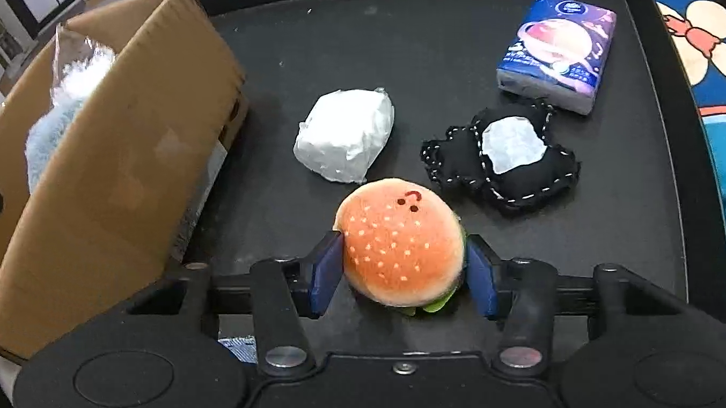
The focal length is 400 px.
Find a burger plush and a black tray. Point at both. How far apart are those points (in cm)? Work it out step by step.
Burger plush: pixel (402, 247), depth: about 12.3 cm
Black tray: pixel (656, 17), depth: about 18.0 cm
Offset across the image: about 17.2 cm
Depth offset = 18.0 - 12.3 = 5.7 cm
Distance = sqrt(offset across the image^2 + depth offset^2) = sqrt(17.2^2 + 5.7^2) = 18.1 cm
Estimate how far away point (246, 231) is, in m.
0.189
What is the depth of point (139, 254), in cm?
14.4
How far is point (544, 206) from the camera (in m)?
0.167
